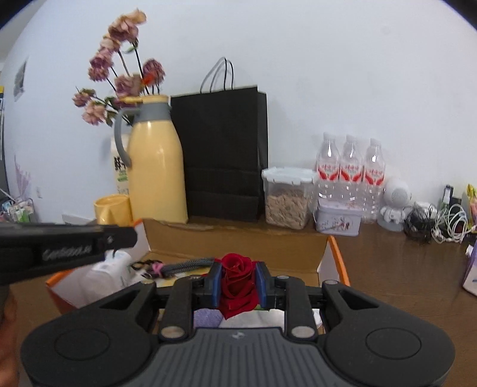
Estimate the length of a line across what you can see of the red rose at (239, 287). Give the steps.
Actual size ≈ 3.8 cm
Endpoints: (238, 314), (241, 255)
Size in the image = √((241 − 238)² + (314 − 255)²) = 59 px
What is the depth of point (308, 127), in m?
0.535
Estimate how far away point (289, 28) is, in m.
0.442
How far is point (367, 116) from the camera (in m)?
0.471
